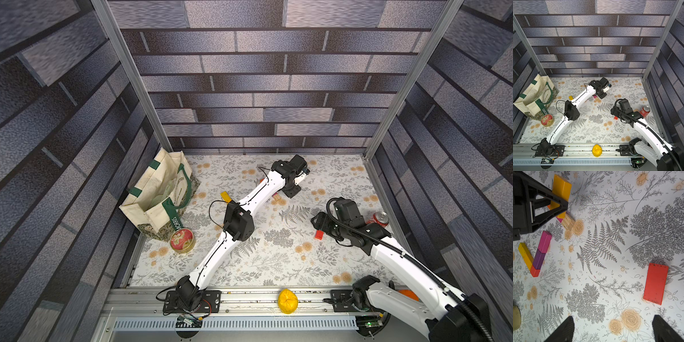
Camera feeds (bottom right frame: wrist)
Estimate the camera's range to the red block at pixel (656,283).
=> 168mm.
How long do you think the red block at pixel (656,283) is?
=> 60mm.
